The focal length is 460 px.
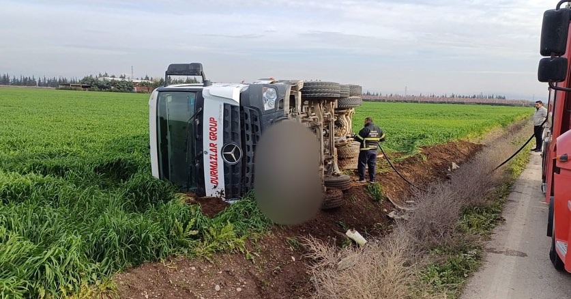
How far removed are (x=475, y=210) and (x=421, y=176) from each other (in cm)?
344

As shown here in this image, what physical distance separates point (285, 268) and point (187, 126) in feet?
8.01

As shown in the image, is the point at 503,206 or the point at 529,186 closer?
the point at 503,206

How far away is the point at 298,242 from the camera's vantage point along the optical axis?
604 centimetres

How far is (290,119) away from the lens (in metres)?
6.26

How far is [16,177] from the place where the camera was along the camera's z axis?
6855 millimetres

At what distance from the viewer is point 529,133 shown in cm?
2591

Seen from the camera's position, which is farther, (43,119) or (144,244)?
(43,119)

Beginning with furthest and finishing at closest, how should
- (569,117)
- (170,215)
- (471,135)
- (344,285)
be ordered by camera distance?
(471,135), (569,117), (170,215), (344,285)

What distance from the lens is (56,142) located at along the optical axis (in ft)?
42.9

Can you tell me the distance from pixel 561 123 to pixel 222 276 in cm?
539

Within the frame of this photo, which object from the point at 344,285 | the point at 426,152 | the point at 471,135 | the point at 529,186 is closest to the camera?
the point at 344,285

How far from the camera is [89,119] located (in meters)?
23.5

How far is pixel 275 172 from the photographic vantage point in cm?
616

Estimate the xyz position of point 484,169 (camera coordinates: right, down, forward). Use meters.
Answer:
(4.47, 0.45, 10.34)

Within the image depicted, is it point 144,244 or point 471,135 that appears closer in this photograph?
point 144,244

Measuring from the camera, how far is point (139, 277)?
4352mm

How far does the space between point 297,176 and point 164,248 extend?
7.26 ft

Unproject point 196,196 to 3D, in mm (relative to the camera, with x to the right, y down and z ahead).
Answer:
(-1262, 670, 6504)

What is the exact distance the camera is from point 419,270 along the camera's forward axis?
197 inches

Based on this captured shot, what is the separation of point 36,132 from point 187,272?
13.6m

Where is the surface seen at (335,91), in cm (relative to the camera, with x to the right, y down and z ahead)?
(84, -97, 776)

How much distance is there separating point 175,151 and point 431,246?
3.86 meters
